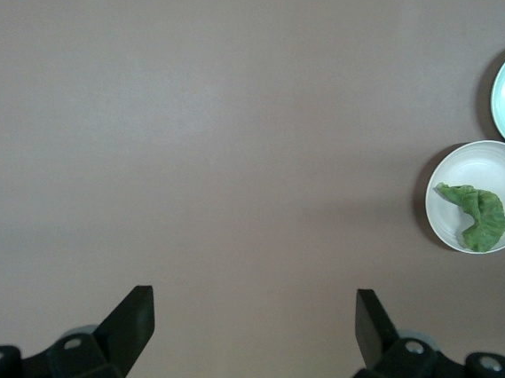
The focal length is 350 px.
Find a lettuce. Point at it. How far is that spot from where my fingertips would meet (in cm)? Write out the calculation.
Where the fingertips would meet: pixel (255, 306), depth ≈ 16.4 cm
Lettuce: pixel (476, 215), depth ≈ 58.6 cm
Forward = object depth - fingertip depth = 58.6 - 16.4 = 42.2 cm
Right of the fingertips ≈ 35.2 cm
Down from the fingertips ≈ 0.5 cm
Distance = √(forward² + right² + down²) = √(42.2² + 35.2² + 0.5²) = 55.0 cm
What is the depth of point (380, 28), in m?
0.57
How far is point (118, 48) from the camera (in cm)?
57.7
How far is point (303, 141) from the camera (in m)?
0.60
